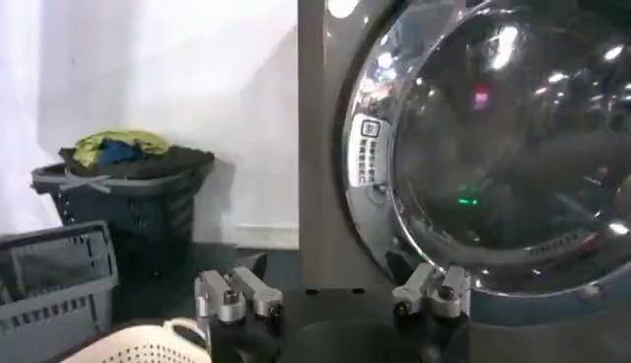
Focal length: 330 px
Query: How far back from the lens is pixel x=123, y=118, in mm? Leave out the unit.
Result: 1276
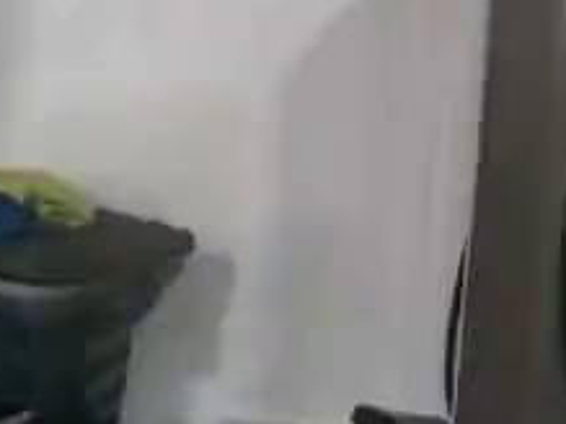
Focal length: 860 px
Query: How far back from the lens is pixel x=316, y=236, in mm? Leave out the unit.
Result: 1345
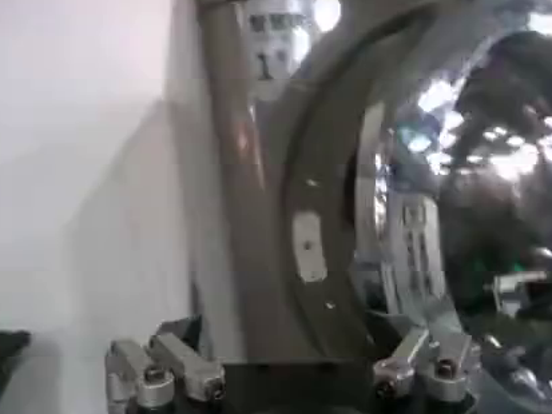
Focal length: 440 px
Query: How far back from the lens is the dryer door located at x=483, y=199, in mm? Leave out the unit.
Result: 562
